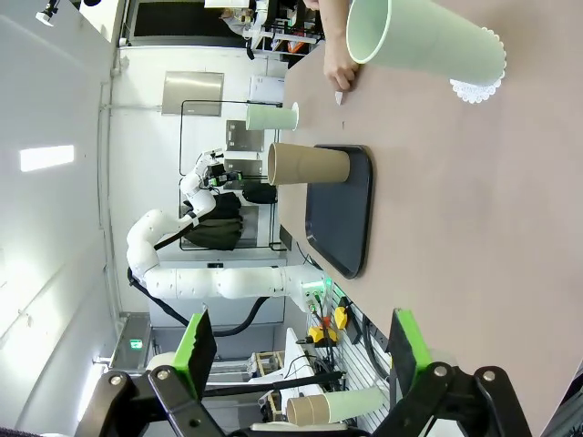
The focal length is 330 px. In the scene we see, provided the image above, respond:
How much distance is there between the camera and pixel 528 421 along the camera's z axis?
23.2cm

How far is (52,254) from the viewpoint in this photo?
2480 millimetres

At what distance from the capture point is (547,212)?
24.1cm

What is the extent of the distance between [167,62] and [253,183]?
2154 mm

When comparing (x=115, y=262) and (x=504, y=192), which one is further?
(x=115, y=262)

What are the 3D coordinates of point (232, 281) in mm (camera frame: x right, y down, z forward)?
(-199, 181, 1065)

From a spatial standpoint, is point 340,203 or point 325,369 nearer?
point 340,203

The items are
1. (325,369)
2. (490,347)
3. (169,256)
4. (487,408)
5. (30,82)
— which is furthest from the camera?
(169,256)

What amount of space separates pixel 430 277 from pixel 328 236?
0.38 metres

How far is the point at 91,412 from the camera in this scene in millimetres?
71

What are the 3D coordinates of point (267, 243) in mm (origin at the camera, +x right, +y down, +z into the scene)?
(-389, 252, 4988)

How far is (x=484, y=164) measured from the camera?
322 mm

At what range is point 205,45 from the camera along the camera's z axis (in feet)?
13.16

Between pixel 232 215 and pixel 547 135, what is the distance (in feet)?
14.13

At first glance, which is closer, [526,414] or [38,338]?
[526,414]

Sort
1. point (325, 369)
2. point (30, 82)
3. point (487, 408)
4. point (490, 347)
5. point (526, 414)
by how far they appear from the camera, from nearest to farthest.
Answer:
point (487, 408), point (526, 414), point (490, 347), point (325, 369), point (30, 82)

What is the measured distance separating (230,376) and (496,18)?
4137 millimetres

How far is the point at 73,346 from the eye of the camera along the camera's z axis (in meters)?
2.74

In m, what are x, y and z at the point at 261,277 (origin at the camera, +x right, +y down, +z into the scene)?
(-0.106, 0.172, 1.117)

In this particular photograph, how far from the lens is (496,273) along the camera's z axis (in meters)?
0.31

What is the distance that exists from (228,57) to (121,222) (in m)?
2.80

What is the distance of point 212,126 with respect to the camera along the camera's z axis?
4292mm

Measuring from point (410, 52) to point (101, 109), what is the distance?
4522 millimetres
